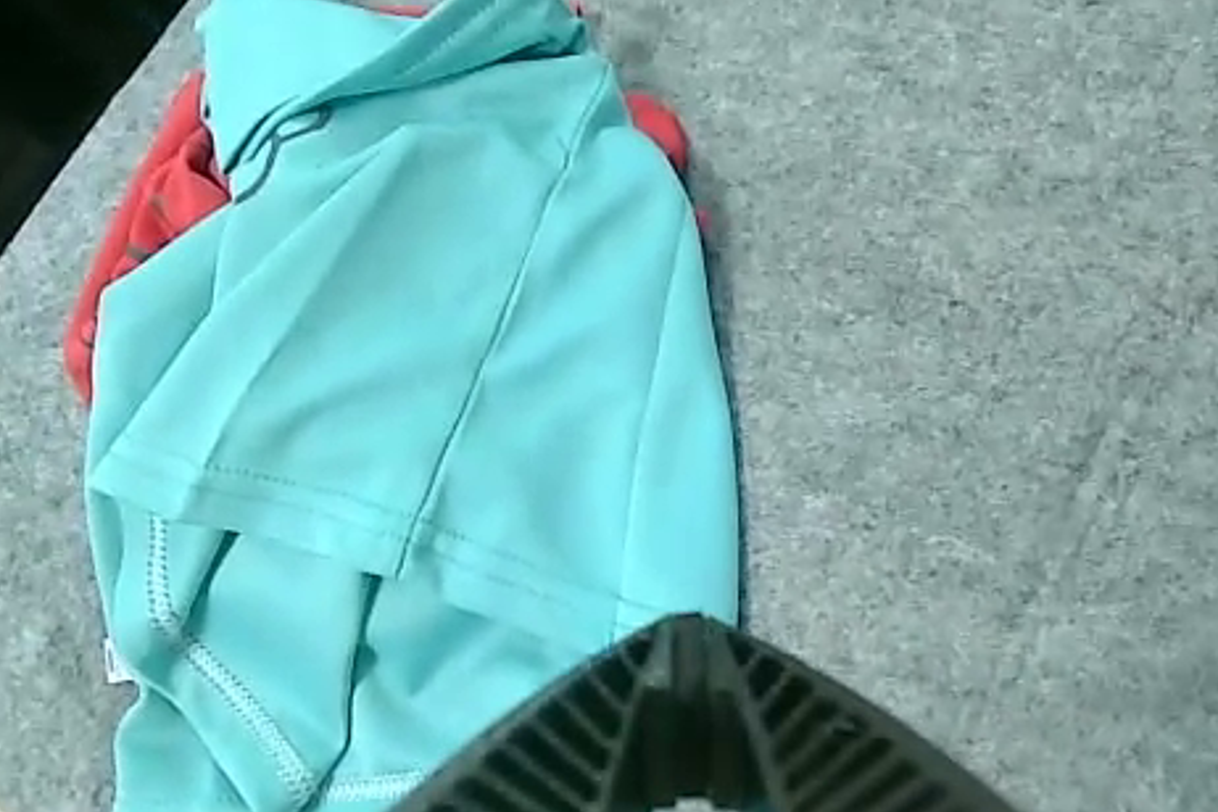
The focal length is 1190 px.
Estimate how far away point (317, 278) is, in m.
0.317
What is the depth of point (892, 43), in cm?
36.4
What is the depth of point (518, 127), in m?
0.341
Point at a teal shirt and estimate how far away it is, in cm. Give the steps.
Position in the image: (412, 391)
Opposite edges: (89, 419), (722, 362)
Span in pixels = √((722 − 89)² + (419 − 362)²) = 636 px
True span ≈ 17.2 cm
Depth = focal length × true span ÷ span in pixels = 1190 × 17.2 ÷ 636 = 32.2 cm
